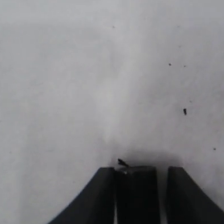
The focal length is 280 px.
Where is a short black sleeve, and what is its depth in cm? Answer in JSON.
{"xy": [139, 216], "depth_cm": 10.6}
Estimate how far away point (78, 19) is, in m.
0.13
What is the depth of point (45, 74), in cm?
13.5
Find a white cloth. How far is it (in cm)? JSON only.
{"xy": [126, 74], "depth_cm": 13.0}
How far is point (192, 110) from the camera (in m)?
0.13
